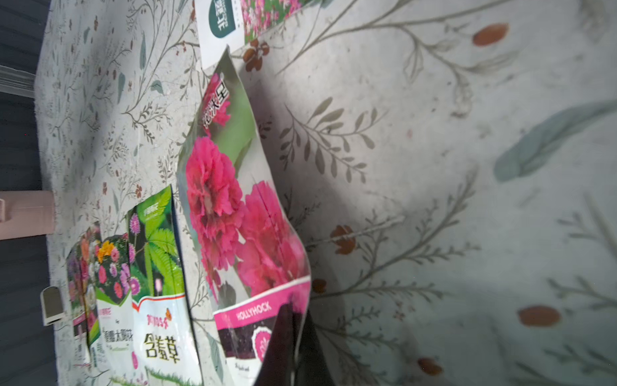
(1) Is the point at [154, 314] or is the pink hollyhock packet at pixel [236, 213] the farther one from the camera?
Solution: The point at [154, 314].
(2) Please determine whether the point at [79, 272] is closer to the camera than the point at [128, 151]. Reply YES or NO.
Solution: NO.
(3) How much distance separates the camera from the point at [234, 81]? Roughly is fine. Don't use digits.
Solution: Four inches.
(4) Find the depth of the point at [427, 200]. Roughly is fine. Don't use digits.
Solution: Three inches.
(5) i need the depth for the point at [303, 44]
Roughly is fine. Don't use digits.
Solution: Four inches.
(6) Does the point at [354, 377] sit beyond the 3 inches mark from the camera? Reply YES or NO.
Solution: YES.
(7) Now find how far the pink hollyhock packet at pixel [236, 213] is from the point at [303, 44]. Roughly is fine. Don't use digits.
Solution: Three inches.
